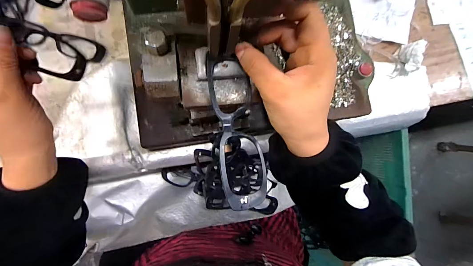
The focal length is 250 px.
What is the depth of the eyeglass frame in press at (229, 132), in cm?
22.6
